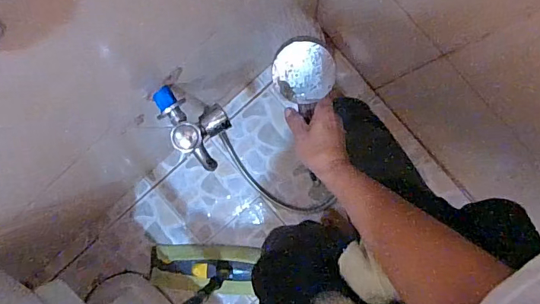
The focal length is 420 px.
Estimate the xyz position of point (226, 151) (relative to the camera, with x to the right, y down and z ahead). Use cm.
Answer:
(-11.4, -0.2, 110.4)

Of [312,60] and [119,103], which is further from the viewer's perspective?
[119,103]

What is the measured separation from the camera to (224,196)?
112.5cm

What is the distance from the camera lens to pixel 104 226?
1148 mm

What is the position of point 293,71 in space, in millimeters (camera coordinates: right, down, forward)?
(28, -95, 498)

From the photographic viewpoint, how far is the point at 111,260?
3.812 feet

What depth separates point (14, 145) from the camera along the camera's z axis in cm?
79.9

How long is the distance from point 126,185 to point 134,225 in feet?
0.363

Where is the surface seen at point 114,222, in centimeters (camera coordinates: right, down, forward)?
(-42.7, 19.4, 116.1)

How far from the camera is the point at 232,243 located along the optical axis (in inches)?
44.25

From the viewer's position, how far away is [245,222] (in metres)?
1.125

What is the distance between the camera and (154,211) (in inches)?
44.76

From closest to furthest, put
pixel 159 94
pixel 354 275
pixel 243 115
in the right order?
pixel 354 275 < pixel 159 94 < pixel 243 115

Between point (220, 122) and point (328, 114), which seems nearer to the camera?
point (328, 114)

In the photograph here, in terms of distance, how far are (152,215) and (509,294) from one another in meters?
0.979

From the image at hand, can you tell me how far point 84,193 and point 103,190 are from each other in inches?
1.90

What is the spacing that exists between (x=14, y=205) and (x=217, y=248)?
0.502 m

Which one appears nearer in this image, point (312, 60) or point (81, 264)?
point (312, 60)

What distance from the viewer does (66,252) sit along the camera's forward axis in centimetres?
108.9

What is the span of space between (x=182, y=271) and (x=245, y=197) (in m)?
0.254

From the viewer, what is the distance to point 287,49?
1.606 ft

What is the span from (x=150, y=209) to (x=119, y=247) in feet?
0.463

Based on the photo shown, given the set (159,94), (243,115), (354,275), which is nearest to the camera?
(354,275)
